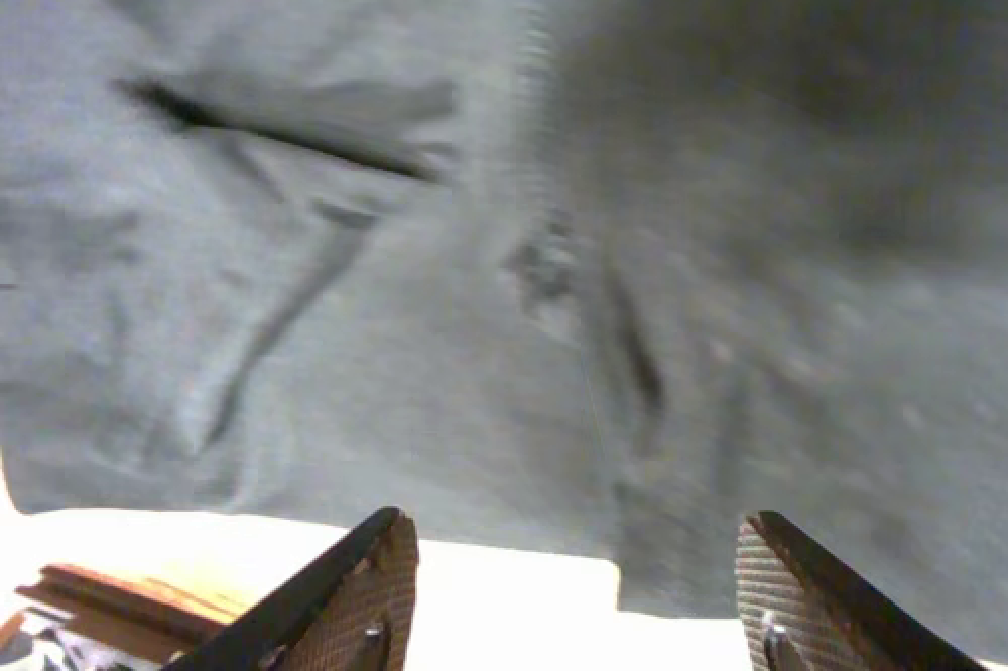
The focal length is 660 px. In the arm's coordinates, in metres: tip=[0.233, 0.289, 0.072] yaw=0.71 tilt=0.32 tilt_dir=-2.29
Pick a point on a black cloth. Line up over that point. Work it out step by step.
Black cloth: at (583, 248)
Spot straight below the gripper: (679, 303)
Offset right in the image ≈ -0.025 m
Offset up in the image ≈ 0.012 m
Image right, in the arm's axes = (cos(yaw), sin(yaw)) = (cos(0.71), sin(0.71)) = (0.758, 0.652)
Image up, in the arm's axes = (-sin(yaw), cos(yaw)) = (-0.652, 0.758)
Move = offset right · image right + offset up · image up = -0.025 · (0.758, 0.652) + 0.012 · (-0.652, 0.758) = (-0.027, -0.007) m
Target = tip + move = (0.233, 0.289) + (-0.027, -0.007) = (0.206, 0.282) m
Length of the move = √((-0.027)² + (-0.007)²) = 0.028 m
Already lined up (within 0.02 m)? 0.028 ≥ 0.02, so no
